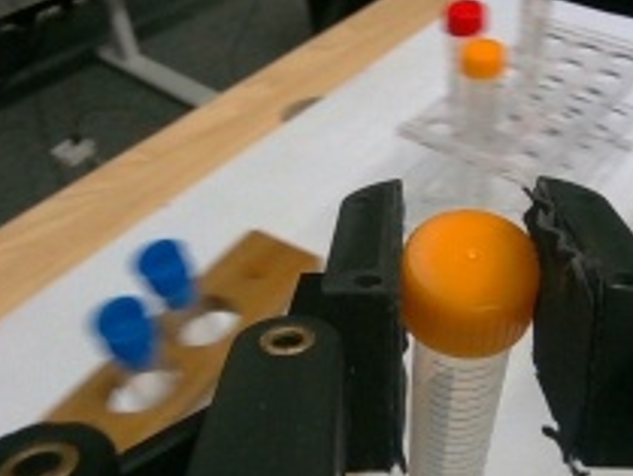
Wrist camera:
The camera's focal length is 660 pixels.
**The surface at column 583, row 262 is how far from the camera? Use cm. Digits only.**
7.4

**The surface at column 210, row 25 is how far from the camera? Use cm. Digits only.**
205.6

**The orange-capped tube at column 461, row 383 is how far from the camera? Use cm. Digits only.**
9.3

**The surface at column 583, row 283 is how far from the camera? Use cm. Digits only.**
7.3

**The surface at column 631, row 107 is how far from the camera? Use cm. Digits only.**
39.1

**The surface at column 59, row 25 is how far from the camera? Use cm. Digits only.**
215.4

